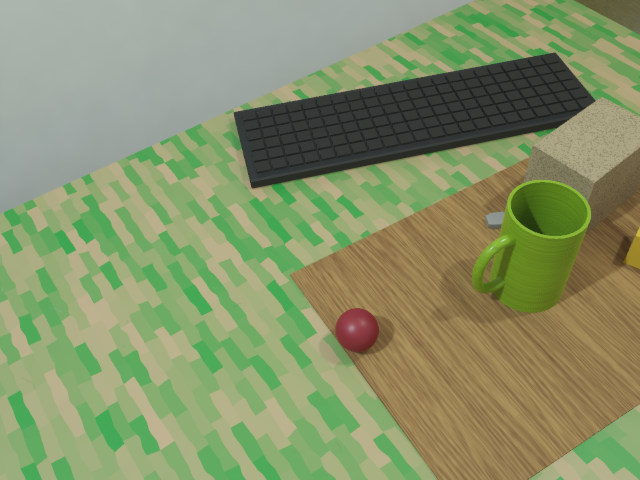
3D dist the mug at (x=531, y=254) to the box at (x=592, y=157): 135 mm
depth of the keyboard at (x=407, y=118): 812 mm
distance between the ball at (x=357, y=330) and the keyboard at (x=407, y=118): 323 mm
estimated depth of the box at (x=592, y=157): 642 mm
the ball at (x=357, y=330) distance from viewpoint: 593 mm
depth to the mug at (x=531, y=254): 580 mm
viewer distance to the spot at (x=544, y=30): 950 mm
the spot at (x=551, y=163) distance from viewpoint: 652 mm
